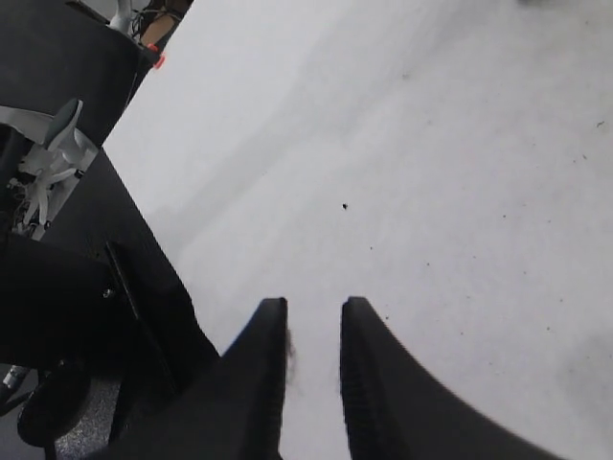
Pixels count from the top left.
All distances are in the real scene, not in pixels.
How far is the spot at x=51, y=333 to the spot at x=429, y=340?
11.8 inches
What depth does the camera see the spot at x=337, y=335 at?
9.1 inches
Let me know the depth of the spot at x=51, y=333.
14.3 inches
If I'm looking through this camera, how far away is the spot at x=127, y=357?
13.7 inches
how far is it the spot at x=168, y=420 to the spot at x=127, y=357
12.3 inches
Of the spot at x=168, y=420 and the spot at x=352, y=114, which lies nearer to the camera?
The spot at x=168, y=420
